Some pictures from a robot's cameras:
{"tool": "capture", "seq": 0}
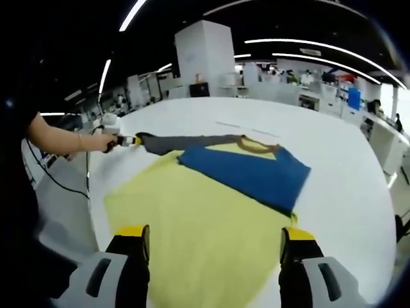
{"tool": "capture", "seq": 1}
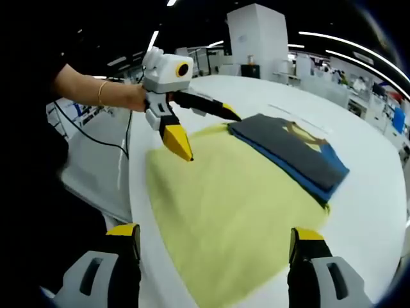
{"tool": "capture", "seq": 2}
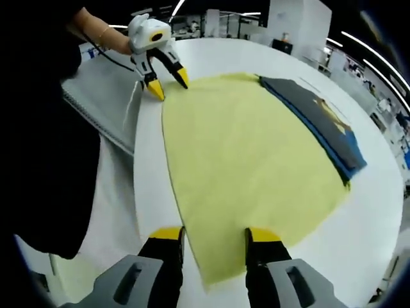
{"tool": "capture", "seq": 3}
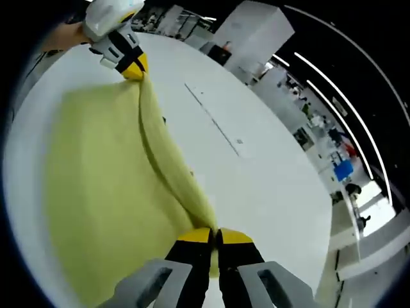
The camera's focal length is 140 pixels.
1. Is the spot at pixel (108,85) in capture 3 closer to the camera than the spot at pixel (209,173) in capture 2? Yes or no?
no
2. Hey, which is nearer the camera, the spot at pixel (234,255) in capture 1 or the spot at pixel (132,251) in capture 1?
the spot at pixel (132,251) in capture 1
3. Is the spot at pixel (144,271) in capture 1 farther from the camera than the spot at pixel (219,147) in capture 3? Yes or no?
no
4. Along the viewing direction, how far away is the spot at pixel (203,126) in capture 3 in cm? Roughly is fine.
28 centimetres
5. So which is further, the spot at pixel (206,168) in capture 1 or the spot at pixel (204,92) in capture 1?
the spot at pixel (204,92) in capture 1
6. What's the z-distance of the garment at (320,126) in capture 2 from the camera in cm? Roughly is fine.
20 centimetres
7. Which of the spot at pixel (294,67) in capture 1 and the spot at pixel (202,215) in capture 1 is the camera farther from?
the spot at pixel (294,67) in capture 1
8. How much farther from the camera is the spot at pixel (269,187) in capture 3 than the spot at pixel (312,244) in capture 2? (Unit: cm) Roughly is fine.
18 centimetres
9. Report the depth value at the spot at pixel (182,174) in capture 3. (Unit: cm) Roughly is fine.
15 centimetres
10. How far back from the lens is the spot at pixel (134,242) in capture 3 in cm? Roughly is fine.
10 centimetres
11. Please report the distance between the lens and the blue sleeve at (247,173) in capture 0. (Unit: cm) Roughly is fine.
28 centimetres
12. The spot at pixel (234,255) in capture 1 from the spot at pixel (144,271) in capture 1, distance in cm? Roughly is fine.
13 centimetres
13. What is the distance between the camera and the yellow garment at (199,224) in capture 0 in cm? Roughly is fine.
20 centimetres
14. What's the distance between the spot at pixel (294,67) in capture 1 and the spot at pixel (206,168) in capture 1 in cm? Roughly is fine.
279 centimetres
